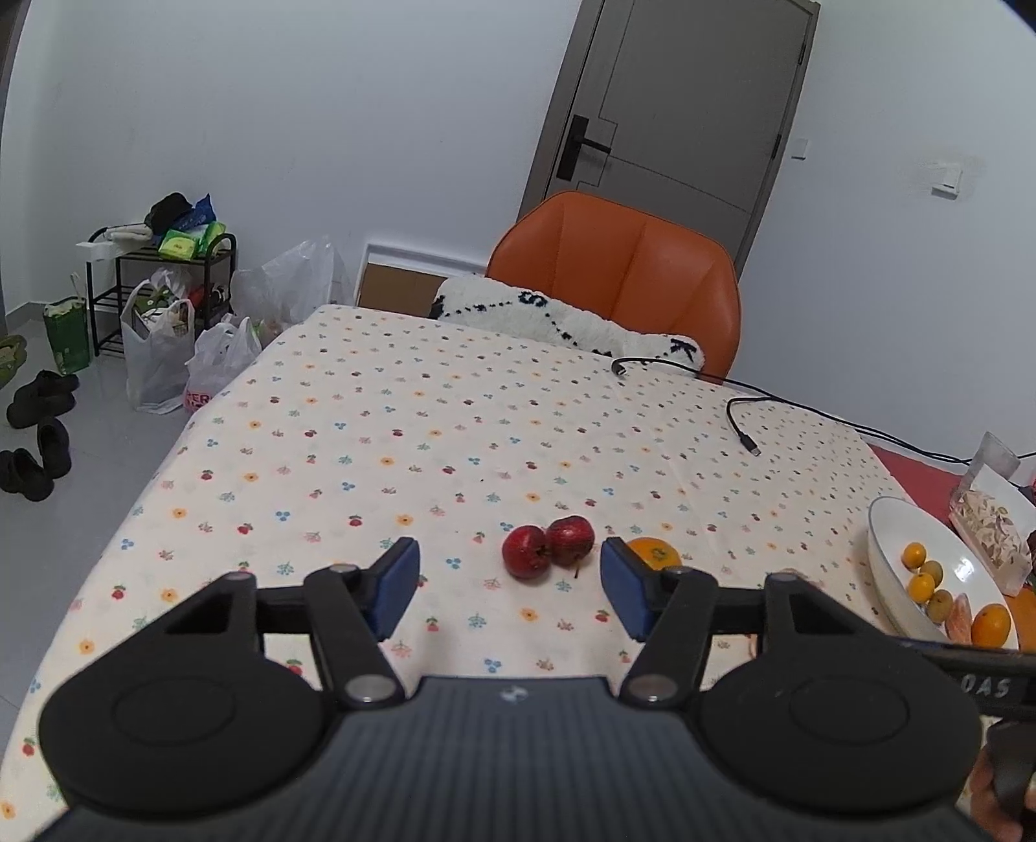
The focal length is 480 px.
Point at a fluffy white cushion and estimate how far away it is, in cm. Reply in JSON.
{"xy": [569, 324], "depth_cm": 79.3}
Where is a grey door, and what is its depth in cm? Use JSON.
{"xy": [693, 103], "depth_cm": 131.0}
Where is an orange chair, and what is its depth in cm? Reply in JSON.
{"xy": [621, 272], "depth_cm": 87.0}
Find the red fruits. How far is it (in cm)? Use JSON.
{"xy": [539, 544], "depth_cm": 22.4}
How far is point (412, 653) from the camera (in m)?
0.178
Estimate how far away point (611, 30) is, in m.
1.161
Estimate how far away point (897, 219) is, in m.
0.892
